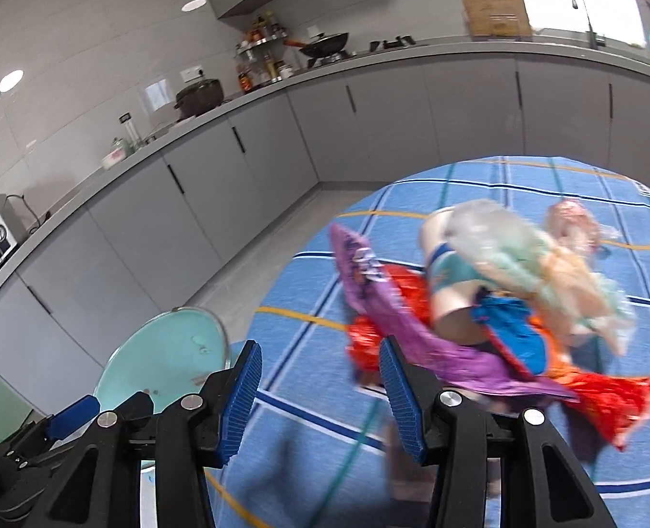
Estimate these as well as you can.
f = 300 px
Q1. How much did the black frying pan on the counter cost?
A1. The photo can't tell us what the frying pan cost.

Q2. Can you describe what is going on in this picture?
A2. In a kitchen with grey cabinets, a pair of black grippers with blue pads reaches toward a pile of crumpled wrappers and other litter on a cloth-covered table, with a pale teal bin beside it.

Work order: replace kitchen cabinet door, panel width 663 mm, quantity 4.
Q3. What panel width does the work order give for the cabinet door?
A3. The work order gives a panel width of 663 mm.

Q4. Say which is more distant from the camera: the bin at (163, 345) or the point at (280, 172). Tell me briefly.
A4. the point at (280, 172)

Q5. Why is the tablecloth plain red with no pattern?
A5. The tablecloth isn't plain red; it is blue with a pattern of coloured lines.

